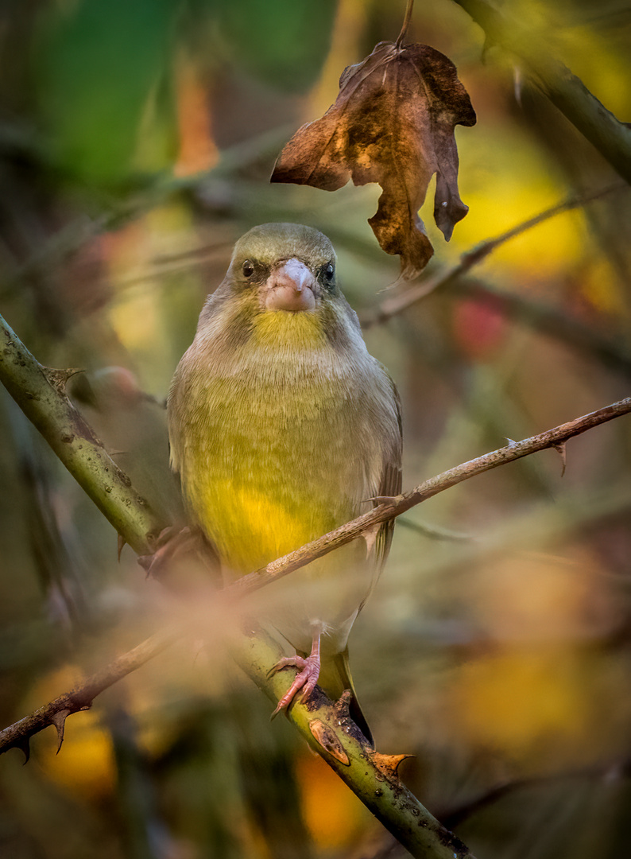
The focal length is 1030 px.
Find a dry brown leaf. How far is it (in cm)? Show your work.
Location: (389, 143)
Edge pixels: (392, 42), (402, 274)
Size in pixels = sqrt((402 - 392)**2 + (274 - 42)**2) = 232 px
Real size ~ 5.6 cm
Depth = focal length * real size / size in pixels = 1030 * 5.6 / 232 = 24.9 cm
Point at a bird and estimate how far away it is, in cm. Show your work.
Location: (288, 442)
Edge pixels: (262, 227), (369, 739)
Size in pixels = sqrt((369 - 262)**2 + (739 - 227)**2) = 523 px
Real size ~ 13.4 cm
Depth = focal length * real size / size in pixels = 1030 * 13.4 / 523 = 26.4 cm
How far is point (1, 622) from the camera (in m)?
0.268
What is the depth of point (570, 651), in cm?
25.8
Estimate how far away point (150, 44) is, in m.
0.274
